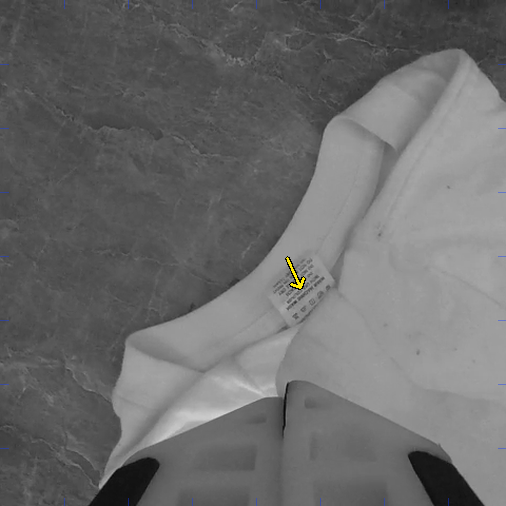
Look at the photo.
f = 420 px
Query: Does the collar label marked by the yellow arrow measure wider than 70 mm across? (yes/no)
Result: No.
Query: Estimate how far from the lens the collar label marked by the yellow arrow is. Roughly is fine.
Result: 191 mm.
